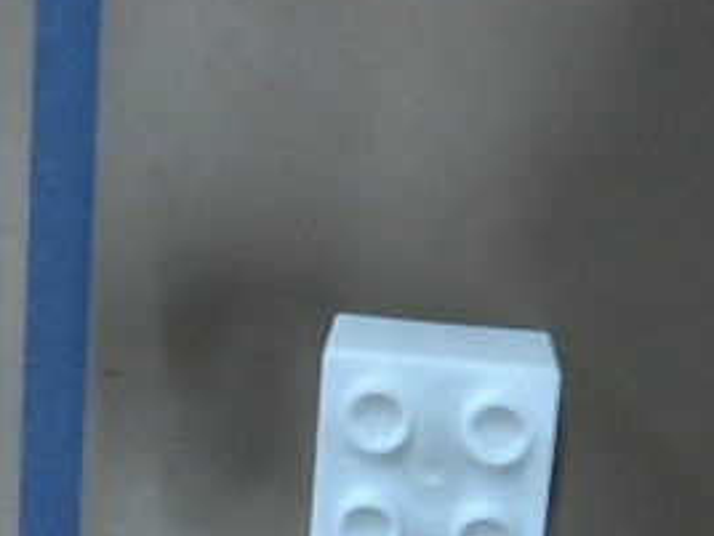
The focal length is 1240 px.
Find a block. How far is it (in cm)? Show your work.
Position in the image: (435, 446)
Edges: (318, 442), (551, 463)
Size in pixels = √((551 - 318)² + (463 - 442)²) = 234 px
Actual size ≈ 3.2 cm
Distance = focal length × actual size / size in pixels = 1240 × 3.2 / 234 = 17.0 cm
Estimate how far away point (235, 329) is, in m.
0.190
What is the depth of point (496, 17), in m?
0.176
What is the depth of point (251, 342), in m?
0.190
